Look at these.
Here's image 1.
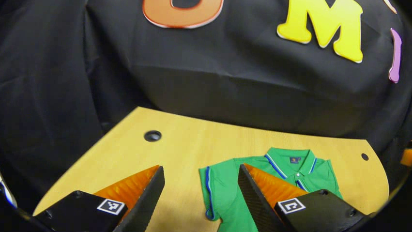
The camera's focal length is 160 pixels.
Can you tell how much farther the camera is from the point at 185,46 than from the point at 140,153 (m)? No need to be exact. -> 0.06m
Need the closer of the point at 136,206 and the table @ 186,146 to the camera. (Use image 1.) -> the point at 136,206
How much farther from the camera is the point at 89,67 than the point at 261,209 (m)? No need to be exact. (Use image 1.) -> 0.37m
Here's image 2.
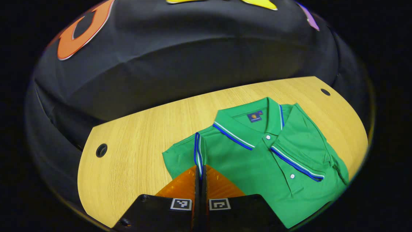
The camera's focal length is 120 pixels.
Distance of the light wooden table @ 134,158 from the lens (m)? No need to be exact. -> 0.20m
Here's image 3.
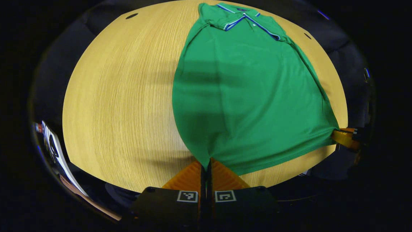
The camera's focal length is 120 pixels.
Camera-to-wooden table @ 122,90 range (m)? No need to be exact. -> 0.19m
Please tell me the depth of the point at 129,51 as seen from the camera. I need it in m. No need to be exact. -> 0.20m
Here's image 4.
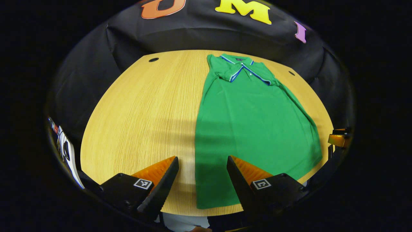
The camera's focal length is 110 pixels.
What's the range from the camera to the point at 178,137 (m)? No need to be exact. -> 0.18m
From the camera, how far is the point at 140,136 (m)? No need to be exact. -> 0.17m
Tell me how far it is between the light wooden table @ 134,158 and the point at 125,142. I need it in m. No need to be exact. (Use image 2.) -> 0.07m
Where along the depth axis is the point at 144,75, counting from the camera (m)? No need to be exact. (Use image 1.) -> 0.49m
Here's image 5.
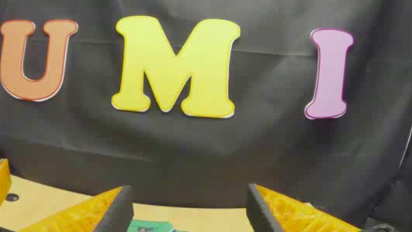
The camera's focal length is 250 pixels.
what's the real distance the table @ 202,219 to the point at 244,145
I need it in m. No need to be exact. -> 0.30m
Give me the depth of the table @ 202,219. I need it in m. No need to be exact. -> 0.72m
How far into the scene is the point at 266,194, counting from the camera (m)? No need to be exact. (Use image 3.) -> 0.06m
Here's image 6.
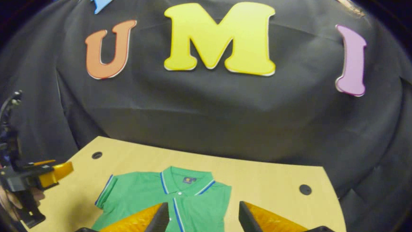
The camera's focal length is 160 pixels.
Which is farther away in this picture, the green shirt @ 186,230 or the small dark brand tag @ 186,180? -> the small dark brand tag
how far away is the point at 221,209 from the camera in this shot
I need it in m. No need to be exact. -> 0.34m
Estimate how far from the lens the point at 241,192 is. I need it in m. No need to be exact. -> 0.40m
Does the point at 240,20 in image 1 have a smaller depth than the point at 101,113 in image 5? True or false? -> true
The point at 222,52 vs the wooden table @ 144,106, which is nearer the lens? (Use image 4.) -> the wooden table @ 144,106
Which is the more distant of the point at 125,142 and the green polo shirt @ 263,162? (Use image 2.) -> the point at 125,142
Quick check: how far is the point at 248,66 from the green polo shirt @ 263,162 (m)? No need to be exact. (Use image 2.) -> 0.30m
